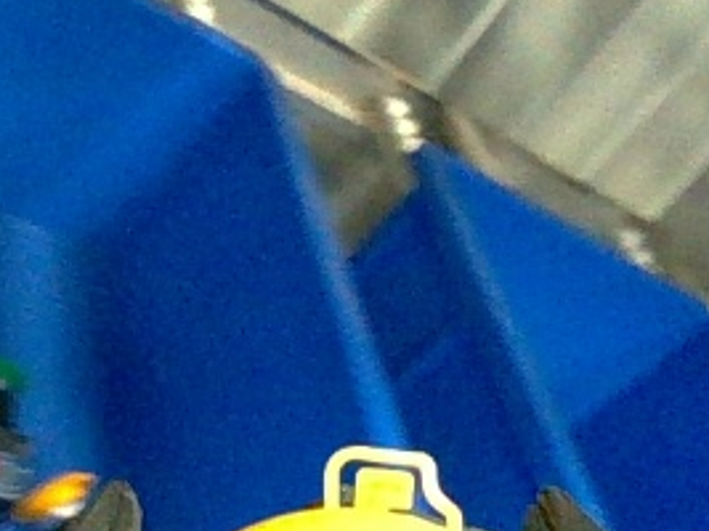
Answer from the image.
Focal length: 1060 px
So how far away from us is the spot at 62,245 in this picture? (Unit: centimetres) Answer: 66.2 cm
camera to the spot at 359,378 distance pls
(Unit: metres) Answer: 0.472 m
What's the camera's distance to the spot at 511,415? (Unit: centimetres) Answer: 58.3 cm
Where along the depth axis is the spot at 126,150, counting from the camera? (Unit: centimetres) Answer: 64.4 cm
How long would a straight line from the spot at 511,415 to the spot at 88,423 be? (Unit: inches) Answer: 9.0 in
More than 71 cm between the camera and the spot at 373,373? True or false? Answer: false
